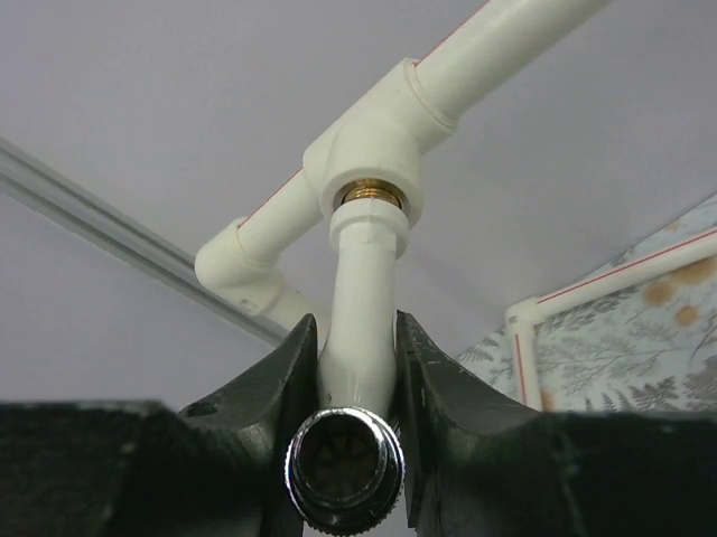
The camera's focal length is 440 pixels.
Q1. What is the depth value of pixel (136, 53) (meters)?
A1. 0.364 meters

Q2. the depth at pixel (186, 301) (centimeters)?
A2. 48.2 centimeters

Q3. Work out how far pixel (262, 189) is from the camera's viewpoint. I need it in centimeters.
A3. 44.6 centimeters

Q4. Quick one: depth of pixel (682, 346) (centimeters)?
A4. 41.3 centimeters

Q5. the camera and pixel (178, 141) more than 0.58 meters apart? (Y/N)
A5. N

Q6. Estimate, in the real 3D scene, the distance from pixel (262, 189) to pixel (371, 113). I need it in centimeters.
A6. 30.1 centimeters

